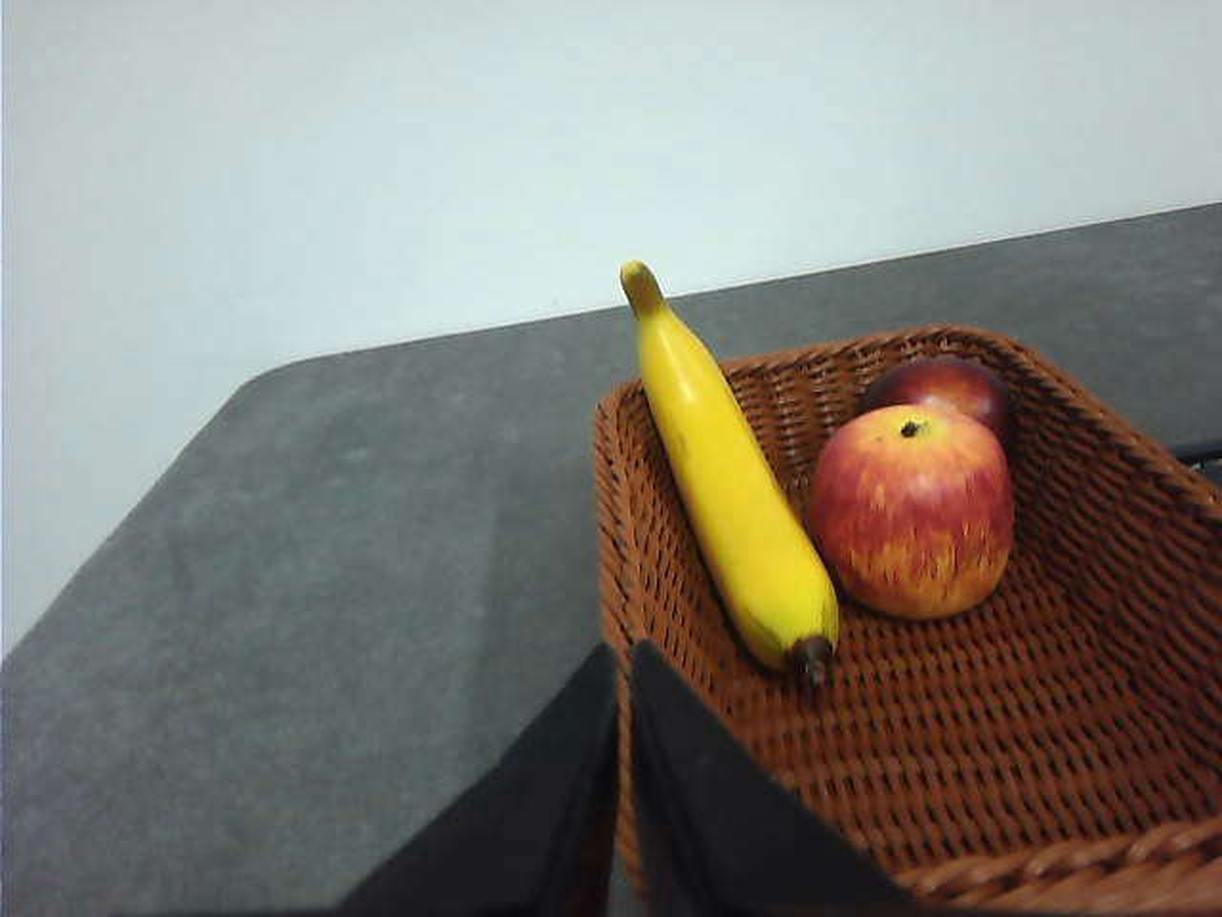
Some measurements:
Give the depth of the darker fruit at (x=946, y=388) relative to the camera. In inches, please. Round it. around 13 in
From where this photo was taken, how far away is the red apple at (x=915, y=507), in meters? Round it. around 0.29 m
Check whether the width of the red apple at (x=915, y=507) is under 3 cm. no
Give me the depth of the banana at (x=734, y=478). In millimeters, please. around 335 mm
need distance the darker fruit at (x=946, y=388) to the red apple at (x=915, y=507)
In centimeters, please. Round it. around 8 cm
